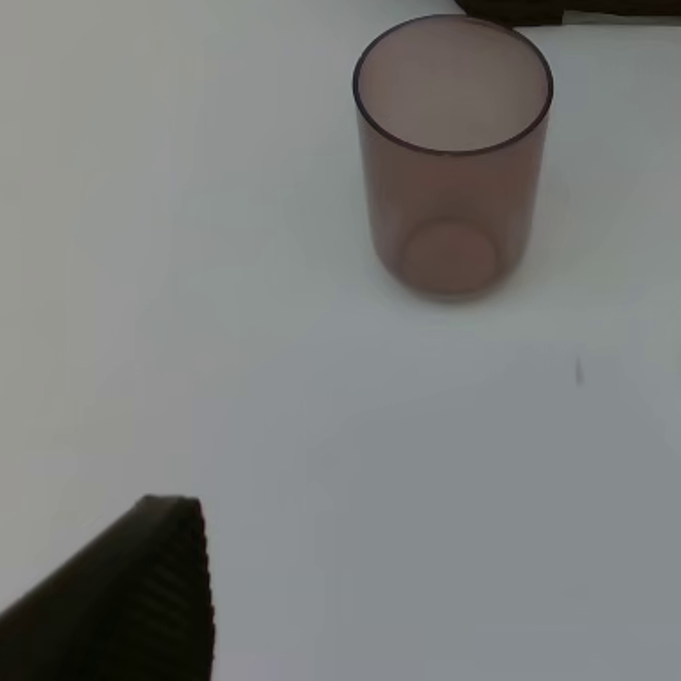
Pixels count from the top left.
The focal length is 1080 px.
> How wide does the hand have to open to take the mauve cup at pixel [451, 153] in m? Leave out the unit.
0.064
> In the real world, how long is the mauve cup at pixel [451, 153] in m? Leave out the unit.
0.112
